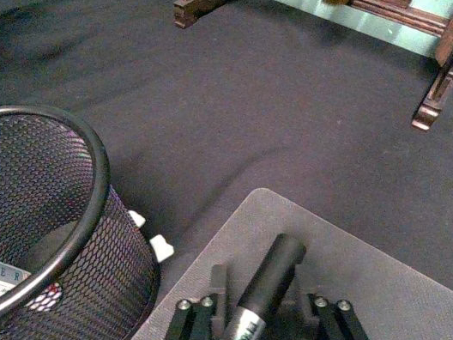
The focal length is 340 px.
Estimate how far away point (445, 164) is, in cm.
23.9
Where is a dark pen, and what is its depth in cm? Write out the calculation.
Pixel: (269, 282)
Edges: (245, 289), (277, 307)
Size in the image = √((277 − 245)² + (307 − 289)²) = 37 px
Actual size ≈ 1.8 cm
Distance from the camera = focal length × actual size / size in the image = 340 × 1.8 / 37 = 16.5 cm
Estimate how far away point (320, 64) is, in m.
0.312
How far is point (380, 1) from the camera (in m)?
0.264
